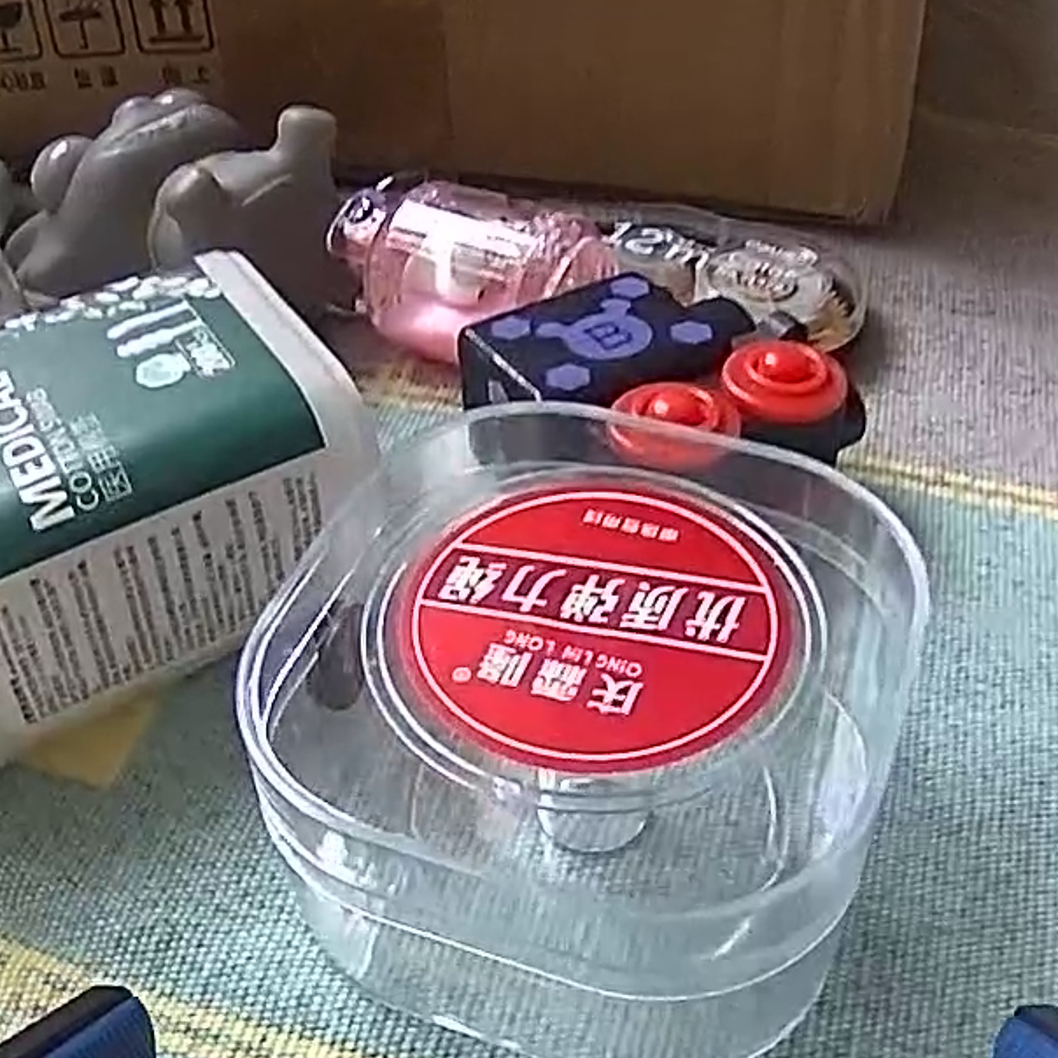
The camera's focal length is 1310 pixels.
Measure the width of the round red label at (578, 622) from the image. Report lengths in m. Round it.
About 0.05 metres.
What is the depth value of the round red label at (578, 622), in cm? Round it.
About 15 centimetres.
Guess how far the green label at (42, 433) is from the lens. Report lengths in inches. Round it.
About 7 inches.
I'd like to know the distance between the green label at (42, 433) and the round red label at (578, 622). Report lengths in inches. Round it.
About 3 inches.
